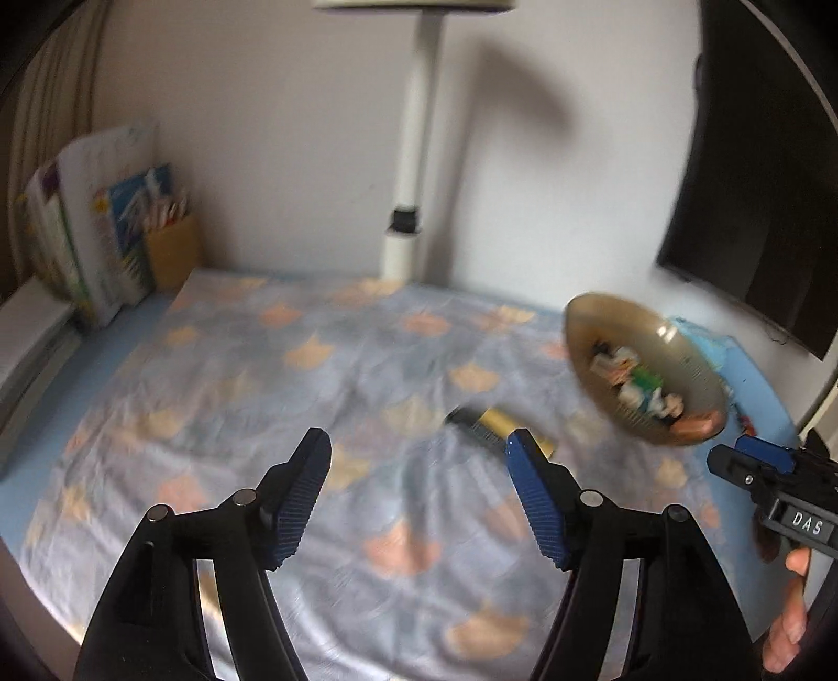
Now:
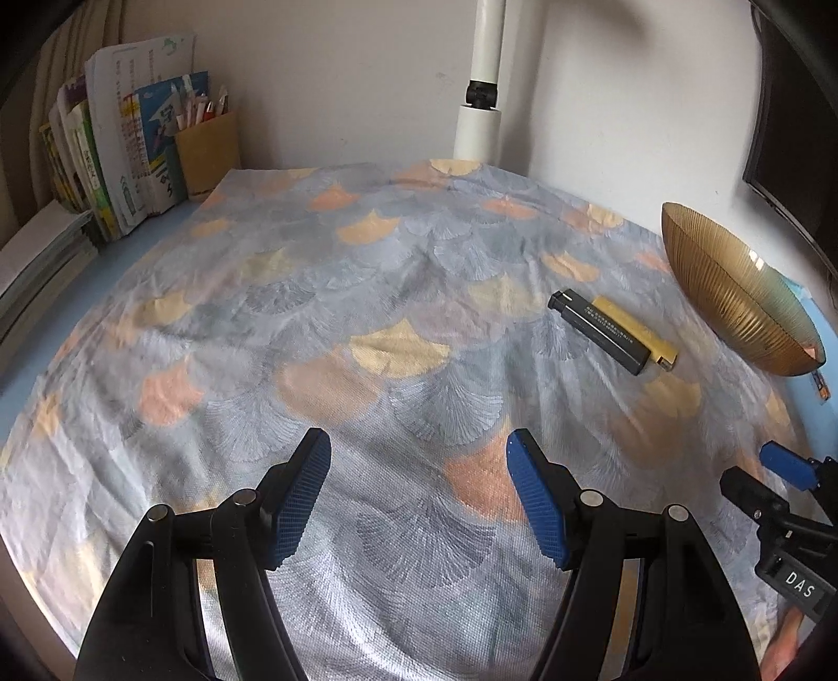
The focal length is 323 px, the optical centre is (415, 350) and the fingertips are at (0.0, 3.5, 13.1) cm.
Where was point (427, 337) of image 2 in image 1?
[352, 457]
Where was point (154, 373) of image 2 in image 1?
[165, 480]
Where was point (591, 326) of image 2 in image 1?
[478, 435]
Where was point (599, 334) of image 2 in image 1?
[485, 441]
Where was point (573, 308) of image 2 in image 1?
[466, 421]
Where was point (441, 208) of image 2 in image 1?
[367, 331]
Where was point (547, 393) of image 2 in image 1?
[433, 496]
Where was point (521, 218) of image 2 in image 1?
[434, 335]
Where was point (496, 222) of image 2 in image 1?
[412, 345]
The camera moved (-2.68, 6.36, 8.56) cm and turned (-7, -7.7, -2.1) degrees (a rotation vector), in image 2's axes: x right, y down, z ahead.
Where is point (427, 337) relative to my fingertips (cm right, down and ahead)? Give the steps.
Match in image 1: (352, 457)
Lens distortion: too large to triangulate
Estimated depth ≈ 18.4 cm
Right of the camera = (x - centre x) · depth / focal length = (427 - 415) · 18.4 / 323 = 0.7 cm
Down from the camera = (y - centre y) · depth / focal length = (337 - 350) · 18.4 / 323 = -0.7 cm
From the fingertips = (right, down, depth) - fingertips = (0.7, -0.7, 18.4) - (0.0, 3.5, 13.1) = (0.7, -4.2, 5.3) cm
Between the fingers? no
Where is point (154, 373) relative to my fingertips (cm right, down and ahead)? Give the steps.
Match in image 1: (165, 480)
Lens distortion: too large to triangulate
Estimated depth ≈ 15.1 cm
Right of the camera ≈ -16.2 cm
Down from the camera ≈ 1.5 cm
From the fingertips = (right, down, depth) - fingertips = (-16.2, 1.5, 15.1) - (0.0, 3.5, 13.1) = (-16.2, -2.0, 2.0) cm
Between the fingers? no
